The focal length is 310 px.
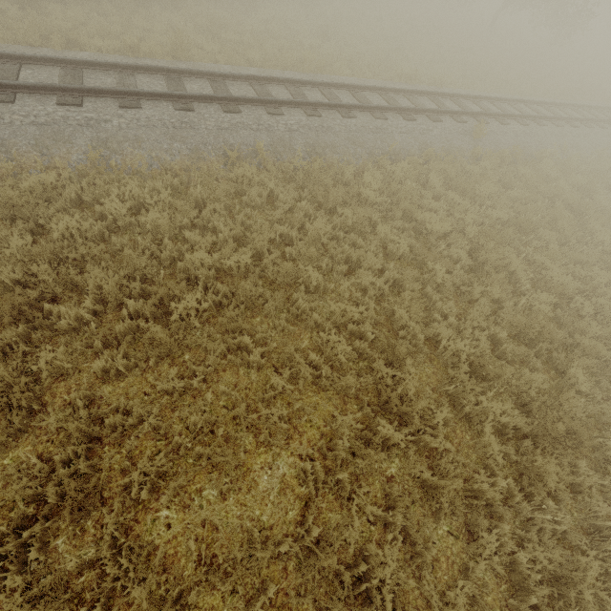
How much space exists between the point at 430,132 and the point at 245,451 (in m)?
11.4

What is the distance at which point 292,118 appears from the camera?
28.8 ft

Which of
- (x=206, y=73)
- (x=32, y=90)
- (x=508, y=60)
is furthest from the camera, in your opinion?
(x=508, y=60)

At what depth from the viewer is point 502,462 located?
4379 millimetres

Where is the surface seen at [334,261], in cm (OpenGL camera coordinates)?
(59, 90, -616)

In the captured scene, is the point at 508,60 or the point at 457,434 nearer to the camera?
the point at 457,434

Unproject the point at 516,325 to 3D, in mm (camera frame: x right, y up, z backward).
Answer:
(4320, -402, -6270)

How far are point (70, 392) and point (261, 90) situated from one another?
374 inches

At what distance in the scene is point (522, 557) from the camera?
3.87 meters

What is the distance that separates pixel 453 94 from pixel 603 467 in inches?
538

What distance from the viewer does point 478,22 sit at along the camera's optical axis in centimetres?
2798

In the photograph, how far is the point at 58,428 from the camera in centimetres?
392

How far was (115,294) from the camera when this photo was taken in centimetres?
487

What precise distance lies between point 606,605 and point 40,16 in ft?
62.0

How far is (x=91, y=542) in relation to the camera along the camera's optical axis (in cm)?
337

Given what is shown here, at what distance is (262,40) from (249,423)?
51.4 feet

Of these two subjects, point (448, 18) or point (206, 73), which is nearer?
point (206, 73)

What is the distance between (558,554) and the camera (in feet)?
12.7

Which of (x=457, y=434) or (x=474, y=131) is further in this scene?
(x=474, y=131)

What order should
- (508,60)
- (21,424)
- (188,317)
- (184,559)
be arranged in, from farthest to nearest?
(508,60) > (188,317) > (21,424) > (184,559)

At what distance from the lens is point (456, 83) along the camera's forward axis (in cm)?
1451

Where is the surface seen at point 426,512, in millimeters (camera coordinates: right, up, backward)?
(1554, -2660, -3932)
